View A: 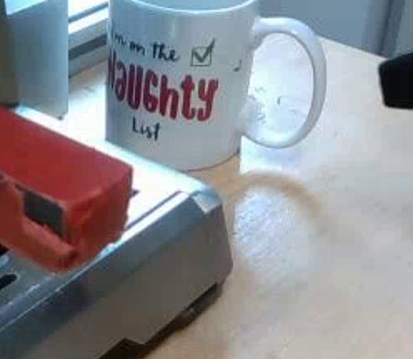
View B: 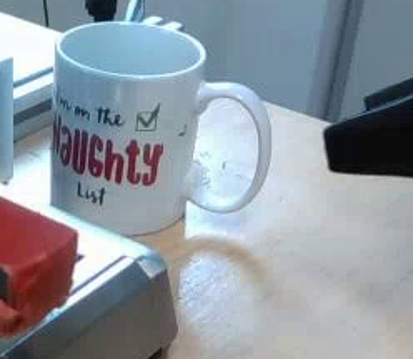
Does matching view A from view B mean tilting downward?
Yes
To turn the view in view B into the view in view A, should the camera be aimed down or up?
Down
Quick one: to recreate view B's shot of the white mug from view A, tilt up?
Yes
